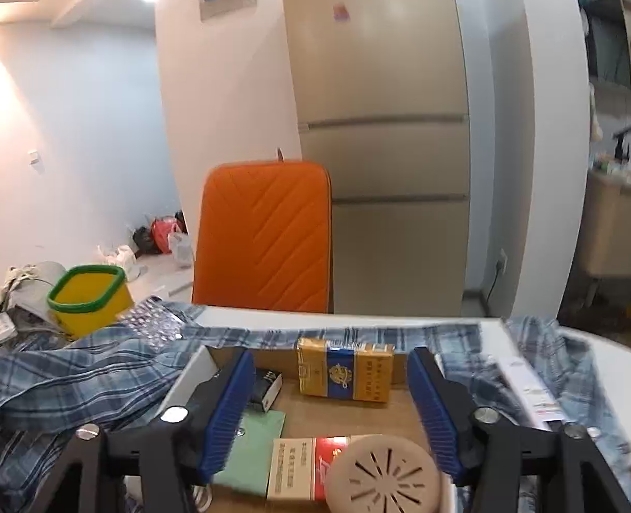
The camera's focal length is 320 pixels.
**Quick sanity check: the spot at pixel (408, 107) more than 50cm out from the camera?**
yes

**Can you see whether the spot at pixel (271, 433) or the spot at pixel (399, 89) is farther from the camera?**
the spot at pixel (399, 89)

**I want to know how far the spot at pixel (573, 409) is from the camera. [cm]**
19.3cm

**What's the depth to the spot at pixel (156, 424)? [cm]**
6.8cm

